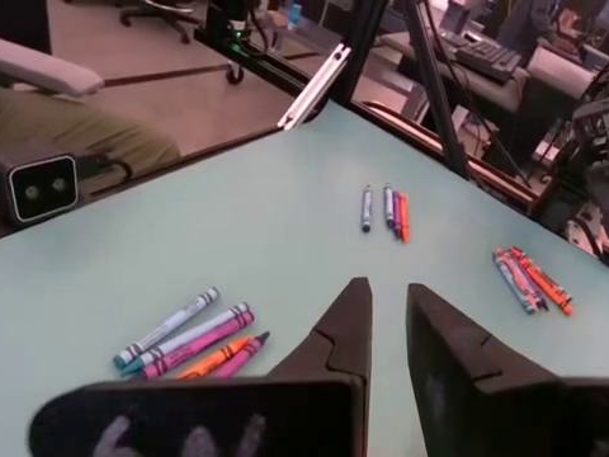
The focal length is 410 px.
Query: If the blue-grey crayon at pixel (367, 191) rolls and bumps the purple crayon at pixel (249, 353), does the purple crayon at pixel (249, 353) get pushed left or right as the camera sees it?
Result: left
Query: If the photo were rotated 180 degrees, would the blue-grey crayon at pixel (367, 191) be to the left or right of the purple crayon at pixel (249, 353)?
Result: left
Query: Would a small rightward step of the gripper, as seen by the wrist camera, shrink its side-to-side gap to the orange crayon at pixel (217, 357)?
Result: no
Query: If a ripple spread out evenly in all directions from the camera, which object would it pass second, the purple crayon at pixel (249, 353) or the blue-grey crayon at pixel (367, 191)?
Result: the blue-grey crayon
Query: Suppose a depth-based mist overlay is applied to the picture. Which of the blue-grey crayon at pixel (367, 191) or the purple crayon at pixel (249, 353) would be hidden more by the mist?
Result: the blue-grey crayon
